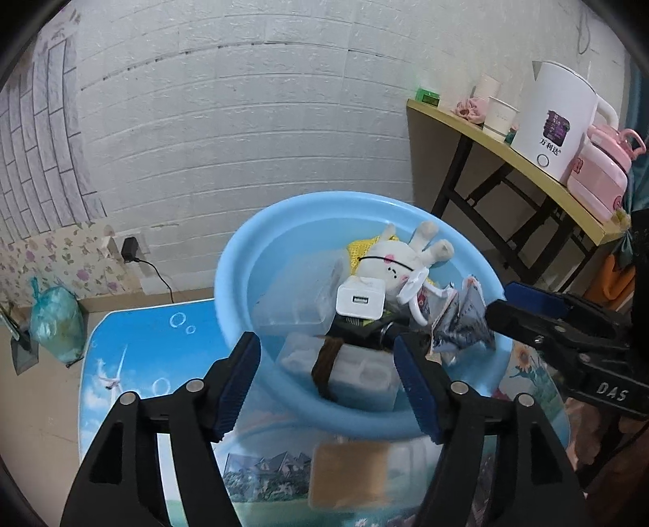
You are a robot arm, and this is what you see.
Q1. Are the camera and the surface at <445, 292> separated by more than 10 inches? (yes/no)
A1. no

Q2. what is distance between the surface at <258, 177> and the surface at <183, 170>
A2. ~8.2 inches

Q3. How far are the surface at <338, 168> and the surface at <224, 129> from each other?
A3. Close to 13.2 inches.

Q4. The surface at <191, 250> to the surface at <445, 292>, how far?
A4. Estimated: 29.9 inches.

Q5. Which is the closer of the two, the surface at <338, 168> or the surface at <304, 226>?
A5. Going with the surface at <304, 226>.

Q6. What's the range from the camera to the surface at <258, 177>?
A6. Approximately 24.5 inches.

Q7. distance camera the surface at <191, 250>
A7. Estimated at 28.4 inches.

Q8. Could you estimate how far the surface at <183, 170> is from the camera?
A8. Somewhere near 20.9 inches.

